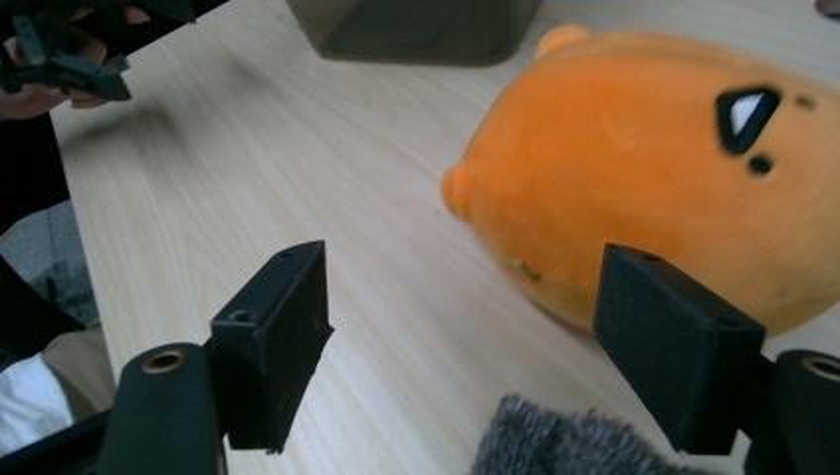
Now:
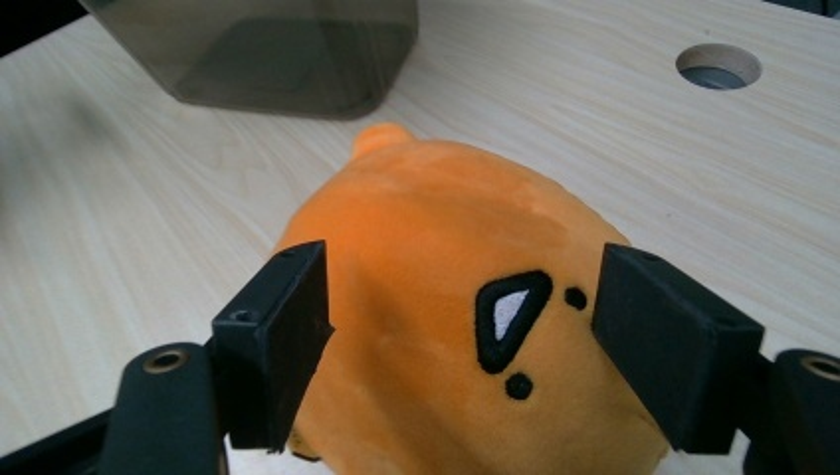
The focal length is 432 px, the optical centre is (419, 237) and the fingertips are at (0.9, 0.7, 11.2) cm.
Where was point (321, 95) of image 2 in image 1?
[457, 47]
